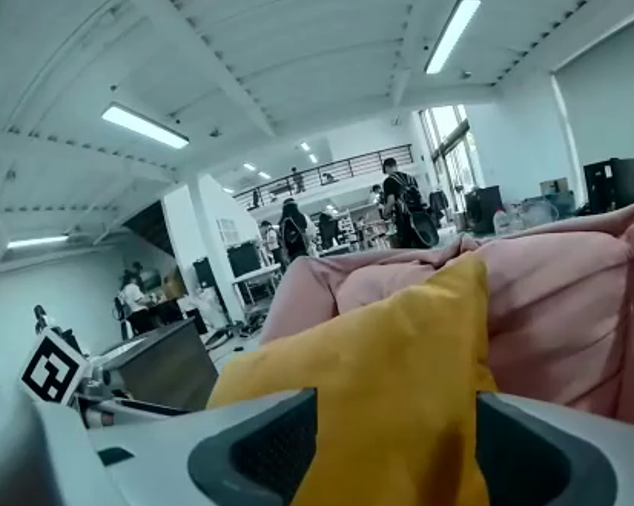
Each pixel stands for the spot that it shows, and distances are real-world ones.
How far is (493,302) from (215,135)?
11.028ft

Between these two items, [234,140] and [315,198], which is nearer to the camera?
[234,140]

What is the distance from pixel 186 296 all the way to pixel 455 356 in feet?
13.622

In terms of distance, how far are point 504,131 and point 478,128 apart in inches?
32.48

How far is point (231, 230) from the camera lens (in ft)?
18.463

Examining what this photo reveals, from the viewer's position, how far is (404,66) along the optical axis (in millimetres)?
2339

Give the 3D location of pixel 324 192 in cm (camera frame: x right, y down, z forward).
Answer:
(15.7, -149.8, 576.1)

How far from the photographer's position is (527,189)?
2.799m

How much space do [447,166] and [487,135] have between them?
168.9cm

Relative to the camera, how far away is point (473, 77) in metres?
2.684

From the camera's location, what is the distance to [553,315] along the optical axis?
118 millimetres

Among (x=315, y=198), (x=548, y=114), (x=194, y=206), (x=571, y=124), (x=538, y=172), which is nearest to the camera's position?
(x=571, y=124)

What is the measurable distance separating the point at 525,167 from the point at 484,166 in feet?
3.937

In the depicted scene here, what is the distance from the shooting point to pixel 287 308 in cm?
39.0

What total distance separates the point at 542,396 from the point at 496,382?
4.5cm

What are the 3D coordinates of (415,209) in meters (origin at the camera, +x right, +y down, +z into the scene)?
(1.157, -0.555, 2.600)

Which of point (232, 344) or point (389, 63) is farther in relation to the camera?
point (232, 344)

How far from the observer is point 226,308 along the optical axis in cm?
399.2

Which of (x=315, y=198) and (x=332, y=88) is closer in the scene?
(x=332, y=88)

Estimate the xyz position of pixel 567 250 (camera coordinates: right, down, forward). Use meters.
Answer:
(0.212, -0.009, 0.125)

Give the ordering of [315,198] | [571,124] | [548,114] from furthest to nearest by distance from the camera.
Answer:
1. [315,198]
2. [548,114]
3. [571,124]

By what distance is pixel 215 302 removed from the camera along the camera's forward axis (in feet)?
12.579

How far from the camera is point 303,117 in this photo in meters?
3.483
